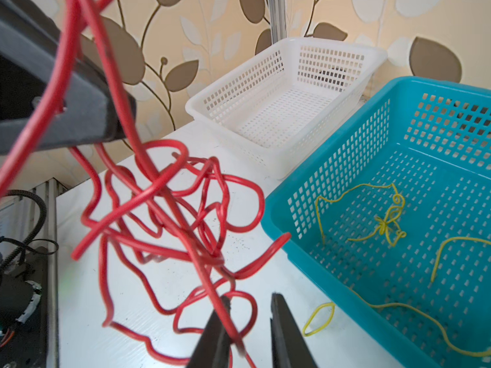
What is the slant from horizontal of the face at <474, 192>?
2 degrees
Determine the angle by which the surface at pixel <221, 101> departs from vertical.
13 degrees
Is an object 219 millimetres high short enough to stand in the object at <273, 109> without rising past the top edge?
no
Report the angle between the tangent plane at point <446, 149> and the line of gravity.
15 degrees
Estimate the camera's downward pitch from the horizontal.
48 degrees
